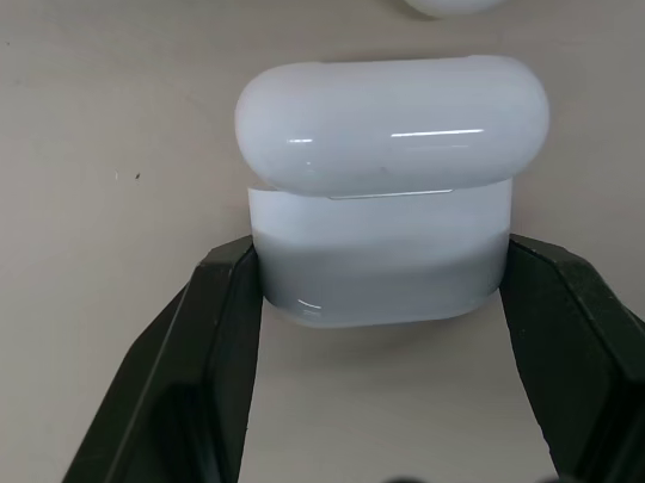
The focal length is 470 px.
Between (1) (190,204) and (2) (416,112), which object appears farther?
(1) (190,204)

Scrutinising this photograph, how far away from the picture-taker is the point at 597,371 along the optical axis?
0.06 metres

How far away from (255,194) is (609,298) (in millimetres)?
60

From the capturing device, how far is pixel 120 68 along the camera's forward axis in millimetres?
91

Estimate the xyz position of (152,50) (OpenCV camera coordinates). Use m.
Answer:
(-0.033, -0.037, 0.090)

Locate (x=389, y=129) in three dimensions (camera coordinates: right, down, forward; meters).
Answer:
(0.010, -0.017, 0.070)

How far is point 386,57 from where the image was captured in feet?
0.28

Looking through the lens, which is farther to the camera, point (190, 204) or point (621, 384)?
point (190, 204)

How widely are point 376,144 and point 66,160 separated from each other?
0.07 meters

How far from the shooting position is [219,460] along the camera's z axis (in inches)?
2.70

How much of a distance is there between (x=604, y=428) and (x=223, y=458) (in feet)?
0.18

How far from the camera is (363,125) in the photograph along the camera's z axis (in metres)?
0.07

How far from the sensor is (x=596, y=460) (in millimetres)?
65

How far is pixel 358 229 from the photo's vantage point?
0.272ft

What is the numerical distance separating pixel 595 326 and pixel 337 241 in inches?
1.66

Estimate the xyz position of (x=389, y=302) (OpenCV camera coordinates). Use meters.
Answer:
(0.013, 0.012, 0.089)

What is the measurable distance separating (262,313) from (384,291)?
28mm

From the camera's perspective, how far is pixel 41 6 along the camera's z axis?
8.8 centimetres

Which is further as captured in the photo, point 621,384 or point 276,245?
point 276,245

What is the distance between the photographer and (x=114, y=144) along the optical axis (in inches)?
3.73

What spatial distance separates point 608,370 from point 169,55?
0.09 meters
